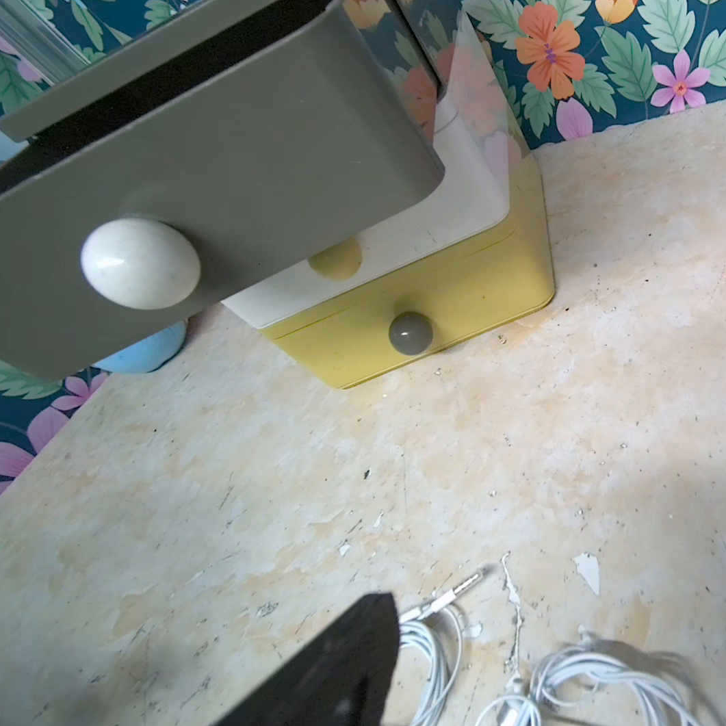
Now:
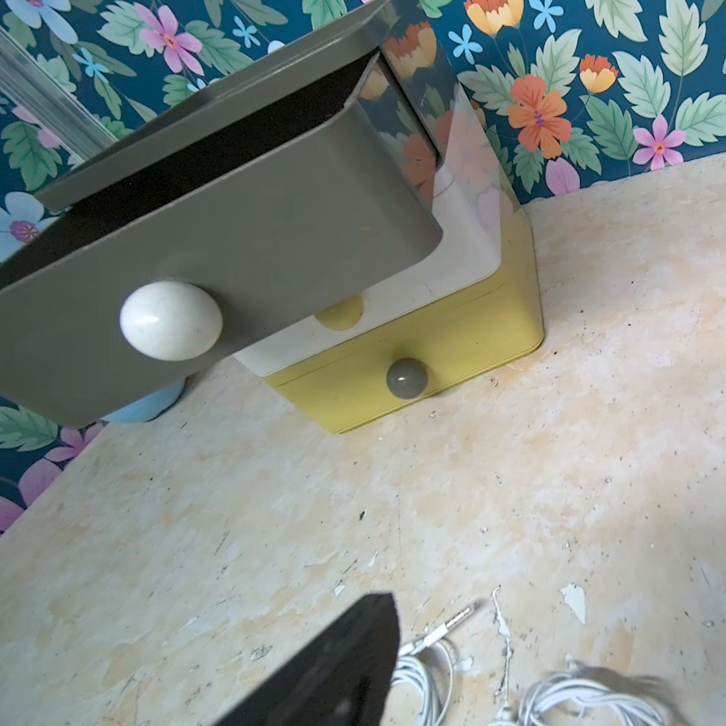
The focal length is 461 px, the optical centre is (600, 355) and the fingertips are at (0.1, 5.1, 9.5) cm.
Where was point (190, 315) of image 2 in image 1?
[161, 258]
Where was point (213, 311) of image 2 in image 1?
[189, 254]
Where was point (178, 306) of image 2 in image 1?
[146, 248]
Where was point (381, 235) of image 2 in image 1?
[374, 169]
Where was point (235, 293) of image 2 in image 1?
[214, 234]
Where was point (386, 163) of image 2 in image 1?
[378, 86]
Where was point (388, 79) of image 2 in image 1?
[387, 3]
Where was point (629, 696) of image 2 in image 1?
[646, 675]
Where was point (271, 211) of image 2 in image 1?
[247, 138]
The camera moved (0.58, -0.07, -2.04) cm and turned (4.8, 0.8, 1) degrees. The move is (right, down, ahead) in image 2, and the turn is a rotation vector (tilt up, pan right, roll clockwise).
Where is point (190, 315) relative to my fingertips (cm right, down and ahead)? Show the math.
Match in image 1: (161, 258)
Lens distortion: small
Corrected for the turn = (161, 258) rotated by (-4.8, -0.8, -1) degrees = (153, 304)
Shift in x = 153 − 190 = -37 px
Pixels from centre = 153 − 600 = -447 px
Depth = (focal length × move right − pixels from centre × move ahead) ÷ shift = (461 × 0.58 − (-447) × (-2.04)) ÷ (-37) = (267.38 − 911.88) ÷ (-37) = -644.5 ÷ (-37) = 17.4 cm
Right of the camera ≈ -15.6 cm
Down from the camera ≈ -1.4 cm
Offset = (right, down, depth) − fingertips = (-15.6, -1.4, 17.4) − (0.1, 5.1, 9.5) = (-15.7, -6.5, 7.9) cm
Between the fingers? no
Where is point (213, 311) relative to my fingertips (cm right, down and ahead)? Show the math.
Match in image 1: (189, 254)
Lens distortion: small
Corrected for the turn = (189, 254) rotated by (-4.8, -0.8, -1) degrees = (182, 300)
Shift in x = 182 − 213 = -31 px
Pixels from centre = 182 − 600 = -418 px
Depth = (focal length × move right − pixels from centre × move ahead) ÷ shift = (461 × 0.58 − (-418) × (-2.04)) ÷ (-31) = (267.38 − 852.72) ÷ (-31) = -585.34 ÷ (-31) = 18.9 cm
Right of the camera ≈ -16.0 cm
Down from the camera ≈ -1.7 cm
Offset = (right, down, depth) − fingertips = (-16.0, -1.7, 18.9) − (0.1, 5.1, 9.5) = (-16.1, -6.8, 9.4) cm
Between the fingers? no
